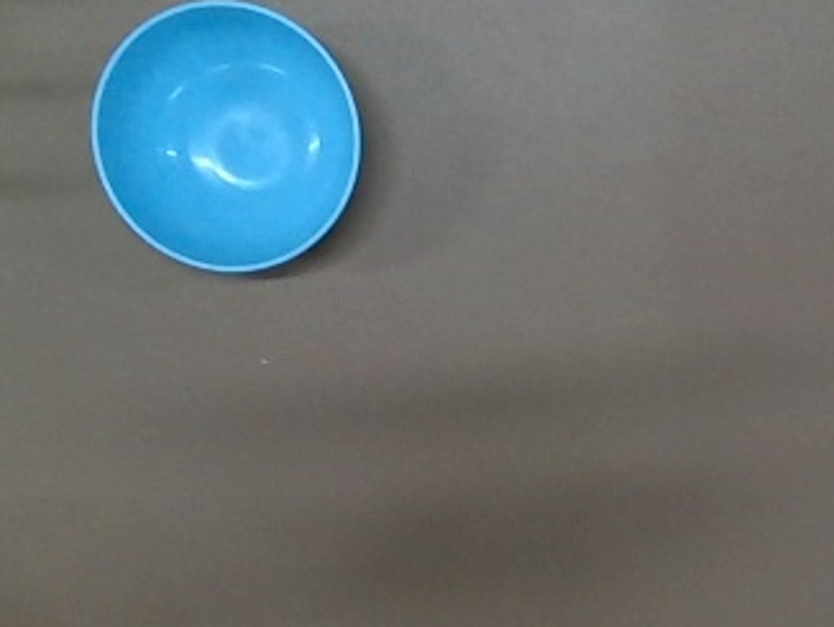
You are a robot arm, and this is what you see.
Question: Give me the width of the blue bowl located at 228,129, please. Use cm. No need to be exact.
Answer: 13

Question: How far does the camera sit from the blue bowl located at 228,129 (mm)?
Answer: 535

